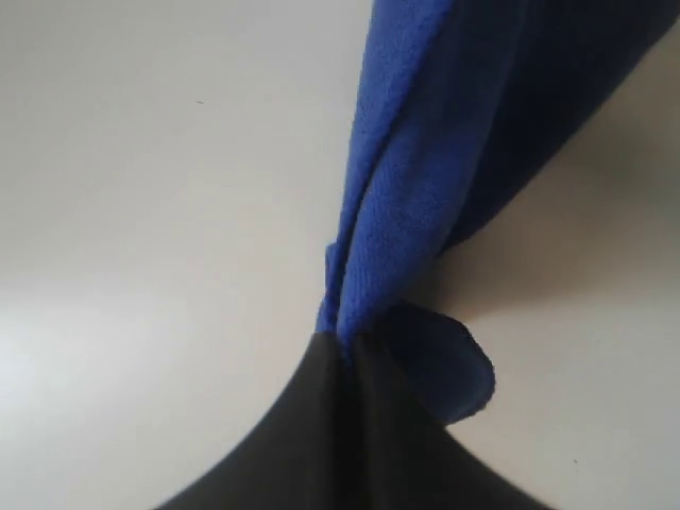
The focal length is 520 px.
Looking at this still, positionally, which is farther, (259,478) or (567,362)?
(567,362)

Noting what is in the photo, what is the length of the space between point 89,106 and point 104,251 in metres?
0.12

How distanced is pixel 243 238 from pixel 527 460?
224mm

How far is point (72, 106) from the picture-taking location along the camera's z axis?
42.5cm

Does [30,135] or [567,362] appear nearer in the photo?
[567,362]

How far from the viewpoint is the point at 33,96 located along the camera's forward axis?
1.443 ft

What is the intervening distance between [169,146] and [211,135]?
0.119ft

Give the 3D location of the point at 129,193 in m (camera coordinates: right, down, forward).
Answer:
(-0.159, -0.029, 0.401)

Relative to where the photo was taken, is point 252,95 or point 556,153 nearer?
point 556,153

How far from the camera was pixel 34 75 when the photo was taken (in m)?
0.44

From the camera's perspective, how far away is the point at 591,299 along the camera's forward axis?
29.6 cm

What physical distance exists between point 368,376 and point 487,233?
0.24 m

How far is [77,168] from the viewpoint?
16.47 inches

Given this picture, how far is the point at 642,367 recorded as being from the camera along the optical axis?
285mm

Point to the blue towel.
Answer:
(409,181)

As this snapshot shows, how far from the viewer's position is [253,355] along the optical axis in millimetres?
356

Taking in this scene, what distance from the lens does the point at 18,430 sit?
0.41 metres

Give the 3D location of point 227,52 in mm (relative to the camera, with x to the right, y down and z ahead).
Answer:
(-81, -131, 384)
